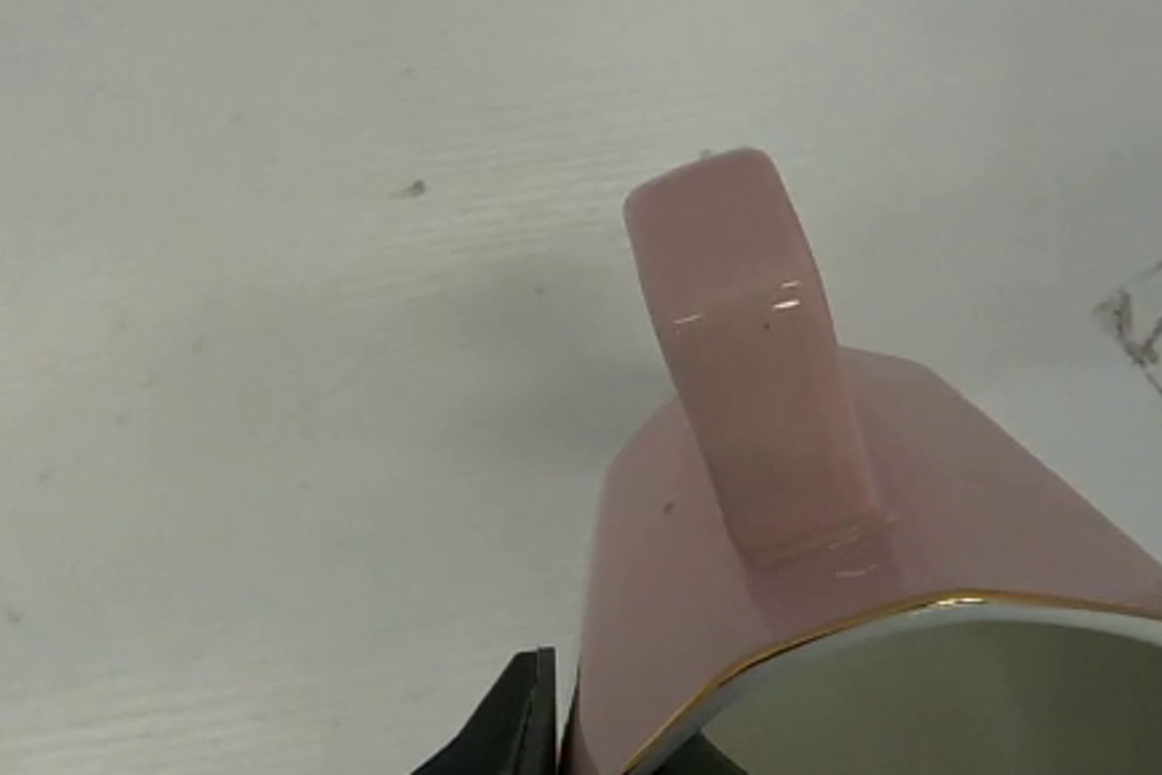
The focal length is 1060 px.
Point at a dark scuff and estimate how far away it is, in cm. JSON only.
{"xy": [1152, 314], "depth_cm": 29.3}
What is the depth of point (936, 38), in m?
0.273
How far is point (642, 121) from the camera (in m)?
0.271
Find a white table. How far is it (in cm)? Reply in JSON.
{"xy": [126, 273], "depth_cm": 27.0}
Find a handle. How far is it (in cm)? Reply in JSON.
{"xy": [751, 383], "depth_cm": 10.5}
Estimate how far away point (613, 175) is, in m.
0.274
